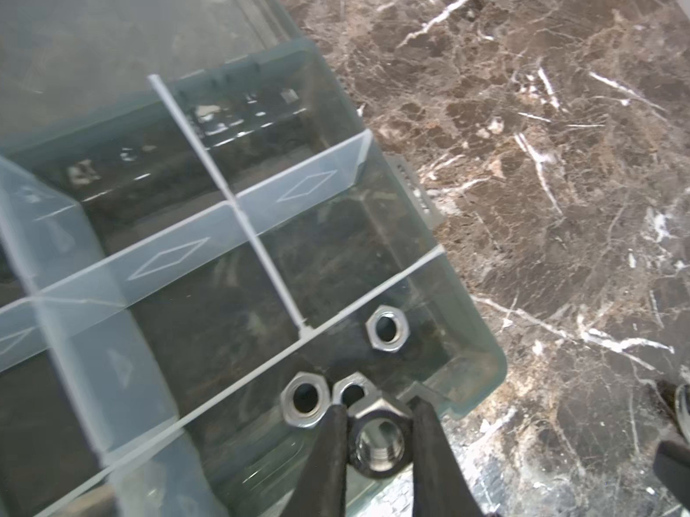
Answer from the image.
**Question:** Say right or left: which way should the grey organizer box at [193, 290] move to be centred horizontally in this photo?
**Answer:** right

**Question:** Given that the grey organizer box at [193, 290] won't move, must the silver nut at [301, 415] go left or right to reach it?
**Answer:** left

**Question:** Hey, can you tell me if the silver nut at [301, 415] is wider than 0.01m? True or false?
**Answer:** true

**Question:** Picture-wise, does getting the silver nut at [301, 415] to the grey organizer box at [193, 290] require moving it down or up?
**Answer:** up

